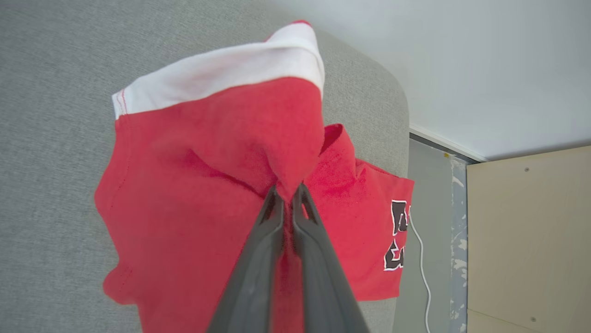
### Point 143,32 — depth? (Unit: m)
0.201

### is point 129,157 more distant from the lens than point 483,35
no

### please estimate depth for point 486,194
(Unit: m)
0.836

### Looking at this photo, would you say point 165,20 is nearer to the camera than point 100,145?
no

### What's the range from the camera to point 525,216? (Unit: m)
0.679

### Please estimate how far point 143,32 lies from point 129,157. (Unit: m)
0.122

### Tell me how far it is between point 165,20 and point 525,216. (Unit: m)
1.009

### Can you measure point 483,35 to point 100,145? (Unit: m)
0.563

